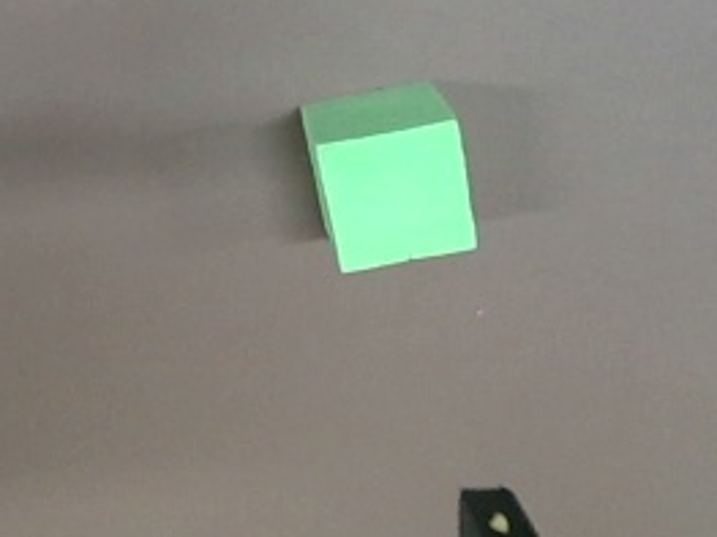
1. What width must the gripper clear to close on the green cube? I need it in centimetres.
6.1
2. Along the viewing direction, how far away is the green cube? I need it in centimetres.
43.4
